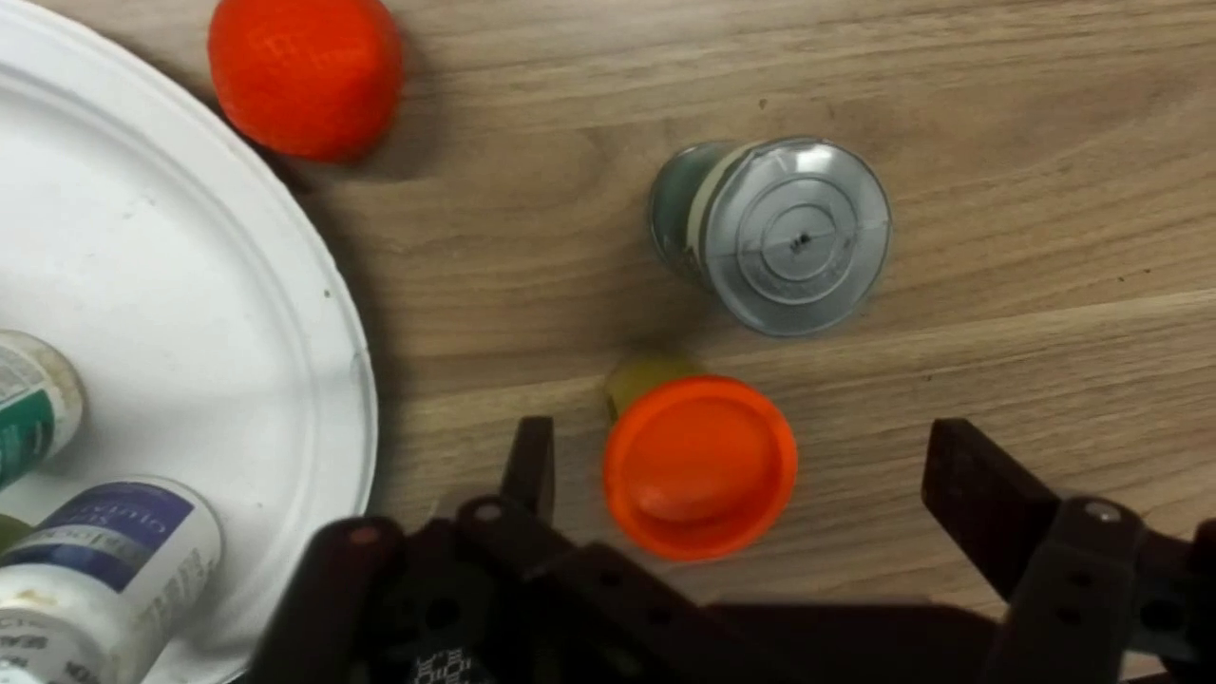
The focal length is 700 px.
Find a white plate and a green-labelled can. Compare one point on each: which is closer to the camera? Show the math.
White plate: at (171, 276), depth ≈ 19.8 cm
Green-labelled can: at (770, 210), depth ≈ 15.3 cm
Comparison: 15.3 < 19.8
Answer: green-labelled can
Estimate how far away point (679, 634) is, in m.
0.081
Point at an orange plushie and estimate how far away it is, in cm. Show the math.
Position in the image: (306, 53)
Opposite edges: (213, 80), (402, 80)
Size in pixels = 402 - 213 = 189 px
Physical size ≈ 4.2 cm
Depth = focal length × physical size / size in pixels = 700 × 4.2 / 189 = 15.6 cm
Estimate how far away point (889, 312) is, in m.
0.235
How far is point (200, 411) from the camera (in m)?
0.211
